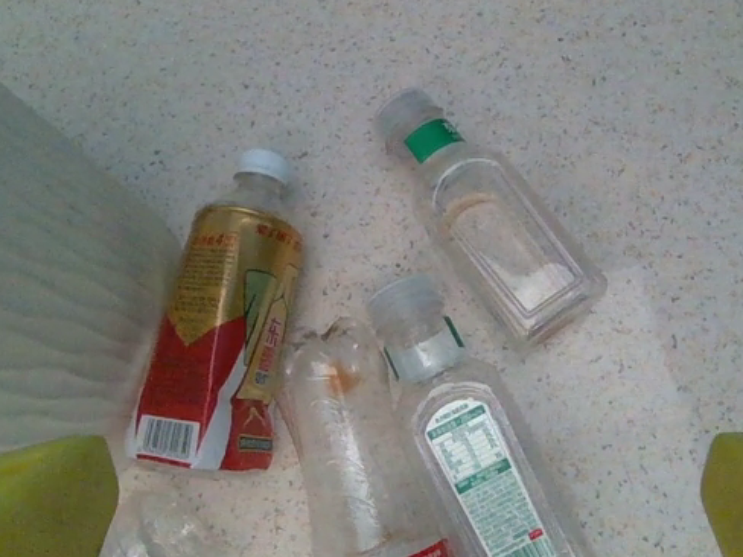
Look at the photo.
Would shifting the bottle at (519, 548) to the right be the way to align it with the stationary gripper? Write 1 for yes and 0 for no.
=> 0
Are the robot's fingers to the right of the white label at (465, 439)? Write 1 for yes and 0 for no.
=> 0
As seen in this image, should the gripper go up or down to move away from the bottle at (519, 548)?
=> up
